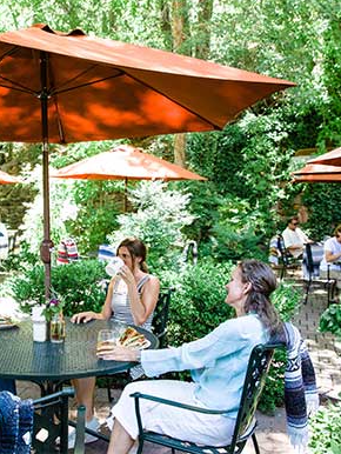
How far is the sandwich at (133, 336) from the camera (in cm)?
295.6
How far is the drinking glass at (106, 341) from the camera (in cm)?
286.7
